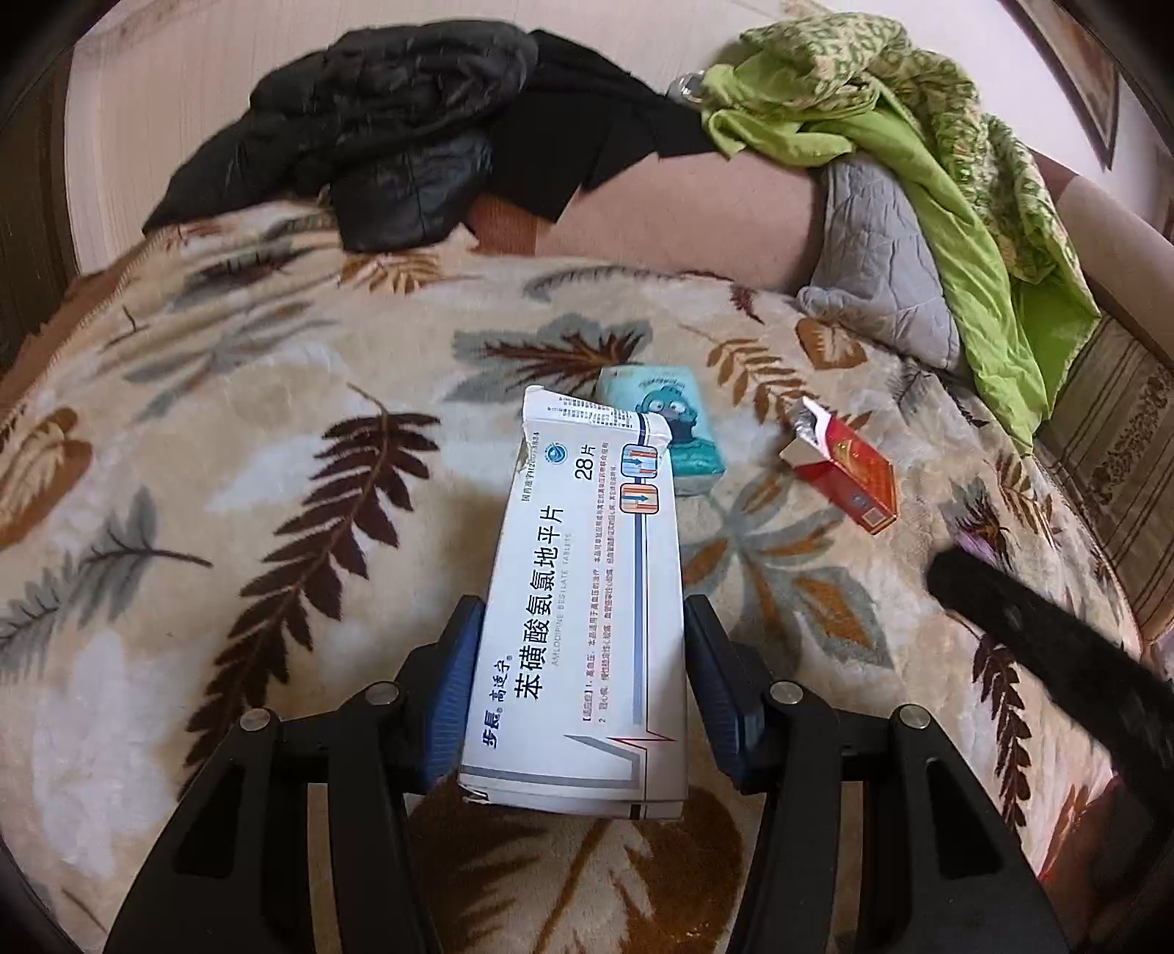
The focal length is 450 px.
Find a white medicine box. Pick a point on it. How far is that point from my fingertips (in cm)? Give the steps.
Where the fingertips would meet: at (584, 606), depth ≈ 13.1 cm
White medicine box: at (588, 630), depth ≈ 10.4 cm
Ahead = object depth - fingertip depth = 10.4 - 13.1 = -2.7 cm
Right of the fingertips ≈ 0.1 cm
Down from the fingertips ≈ -0.1 cm
Distance = √(ahead² + right² + down²) = √((-2.7)² + 0.1² + (-0.1)²) = 2.7 cm
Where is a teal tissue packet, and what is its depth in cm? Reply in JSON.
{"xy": [697, 458], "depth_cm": 21.3}
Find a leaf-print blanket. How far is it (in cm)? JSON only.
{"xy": [219, 529], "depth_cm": 15.0}
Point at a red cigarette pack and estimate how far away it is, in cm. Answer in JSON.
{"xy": [844, 472], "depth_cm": 23.7}
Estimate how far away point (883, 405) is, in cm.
34.4
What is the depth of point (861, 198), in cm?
44.4
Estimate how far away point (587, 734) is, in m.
0.086
